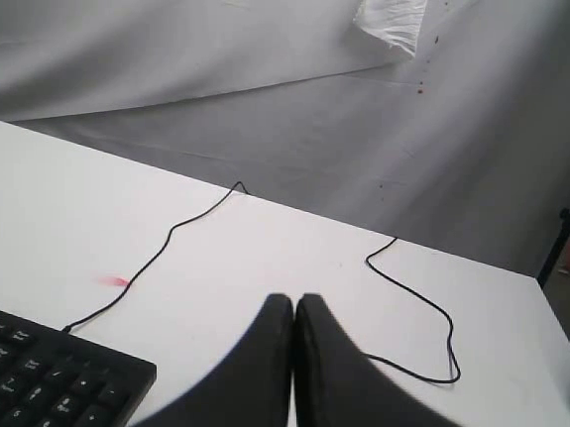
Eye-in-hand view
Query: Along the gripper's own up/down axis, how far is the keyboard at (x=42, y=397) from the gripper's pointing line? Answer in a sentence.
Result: In the wrist view, the vertical jog that puts the tool tip in line with the keyboard at (x=42, y=397) is 5.4 in down.
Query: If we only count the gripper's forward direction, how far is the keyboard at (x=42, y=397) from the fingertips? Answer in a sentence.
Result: Counting only the direction the gripper points, the keyboard at (x=42, y=397) is ahead of the jaw tips by 5.8 in.
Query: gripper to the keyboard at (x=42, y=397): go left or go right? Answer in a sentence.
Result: With the gripper as reference, the keyboard at (x=42, y=397) sits to the left.
